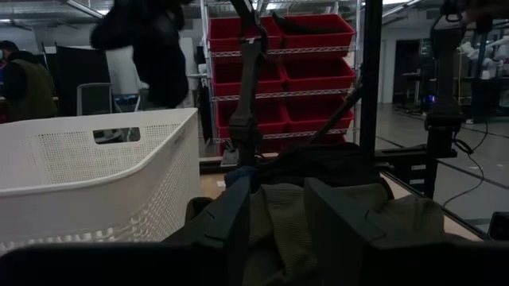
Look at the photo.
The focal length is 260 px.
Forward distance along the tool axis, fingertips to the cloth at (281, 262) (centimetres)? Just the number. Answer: 7.1
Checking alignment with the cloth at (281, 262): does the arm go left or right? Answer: right
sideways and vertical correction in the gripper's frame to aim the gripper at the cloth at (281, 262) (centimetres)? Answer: right: 1.1, down: 10.9
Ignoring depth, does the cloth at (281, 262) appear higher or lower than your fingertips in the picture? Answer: lower
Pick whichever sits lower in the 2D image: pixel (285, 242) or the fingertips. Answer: pixel (285, 242)
